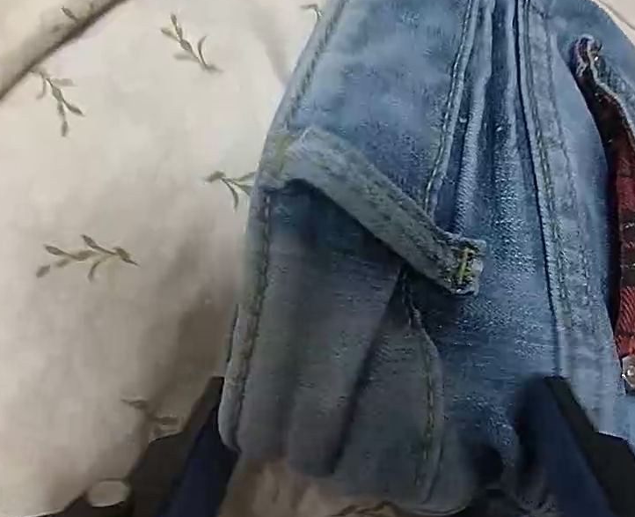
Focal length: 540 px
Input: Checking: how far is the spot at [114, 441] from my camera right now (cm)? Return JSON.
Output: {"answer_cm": 12.1}
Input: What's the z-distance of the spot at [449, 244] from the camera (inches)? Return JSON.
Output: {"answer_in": 4.1}
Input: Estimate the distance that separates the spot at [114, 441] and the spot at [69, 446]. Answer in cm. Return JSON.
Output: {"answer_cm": 1.2}
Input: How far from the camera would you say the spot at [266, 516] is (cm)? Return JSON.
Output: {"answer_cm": 13.1}
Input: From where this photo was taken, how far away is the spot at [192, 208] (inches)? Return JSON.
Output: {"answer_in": 5.9}
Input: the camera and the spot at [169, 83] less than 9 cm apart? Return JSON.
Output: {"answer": false}
